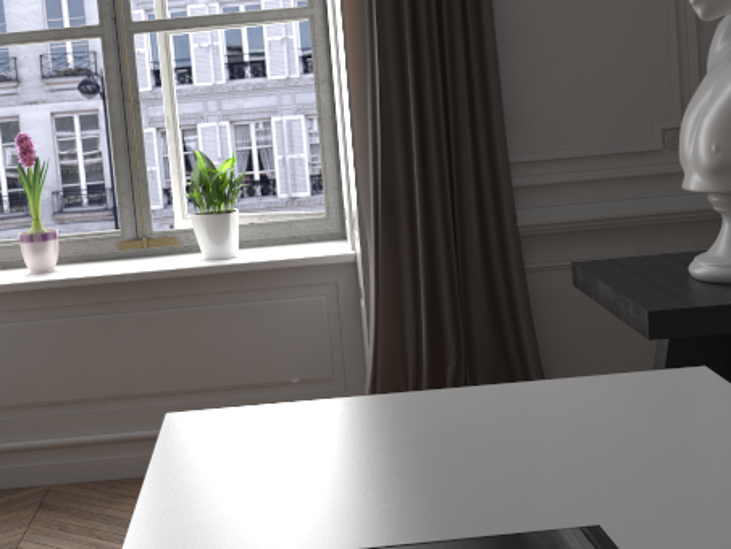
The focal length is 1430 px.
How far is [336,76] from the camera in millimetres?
4619

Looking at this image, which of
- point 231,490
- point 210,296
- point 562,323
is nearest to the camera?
point 231,490

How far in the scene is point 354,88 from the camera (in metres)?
4.15

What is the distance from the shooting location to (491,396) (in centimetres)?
230

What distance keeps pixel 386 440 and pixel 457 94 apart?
2177 mm

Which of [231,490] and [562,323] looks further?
[562,323]

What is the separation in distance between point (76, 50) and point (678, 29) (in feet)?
13.8

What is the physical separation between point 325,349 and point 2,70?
3.64 meters

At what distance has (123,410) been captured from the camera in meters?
4.70

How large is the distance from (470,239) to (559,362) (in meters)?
0.51

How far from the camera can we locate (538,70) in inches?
168

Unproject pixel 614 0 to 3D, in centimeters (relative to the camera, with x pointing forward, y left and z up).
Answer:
(426, -74, 81)

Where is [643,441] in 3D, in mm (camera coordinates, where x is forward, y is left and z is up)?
(1982, -378, -228)

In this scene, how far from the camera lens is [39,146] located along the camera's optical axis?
766 centimetres

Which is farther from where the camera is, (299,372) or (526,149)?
(299,372)

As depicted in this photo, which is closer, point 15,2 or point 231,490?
point 231,490

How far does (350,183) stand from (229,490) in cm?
267

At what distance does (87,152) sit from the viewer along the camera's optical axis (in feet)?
25.3

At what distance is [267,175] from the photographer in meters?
7.81

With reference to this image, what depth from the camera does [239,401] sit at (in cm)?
472

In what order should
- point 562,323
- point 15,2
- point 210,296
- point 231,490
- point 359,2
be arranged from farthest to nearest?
point 15,2 → point 210,296 → point 562,323 → point 359,2 → point 231,490

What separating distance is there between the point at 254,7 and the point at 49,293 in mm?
3424

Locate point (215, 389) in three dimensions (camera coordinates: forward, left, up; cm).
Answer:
(471, 50, -38)
